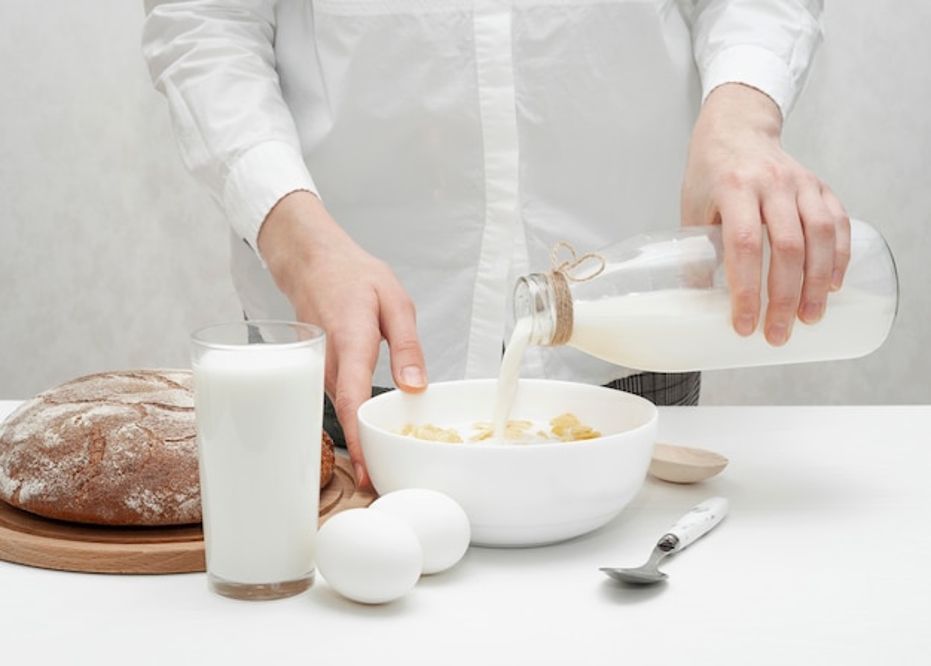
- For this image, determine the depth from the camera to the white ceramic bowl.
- Depth: 96.2 centimetres.
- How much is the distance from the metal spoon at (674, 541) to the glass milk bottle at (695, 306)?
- Straight line: 14.9 centimetres.
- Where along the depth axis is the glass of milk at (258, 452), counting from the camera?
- 91.2 centimetres, roughly.
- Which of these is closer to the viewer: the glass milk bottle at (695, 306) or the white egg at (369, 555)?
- The closer one is the white egg.
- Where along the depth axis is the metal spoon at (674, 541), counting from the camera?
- About 98.2 centimetres from the camera.
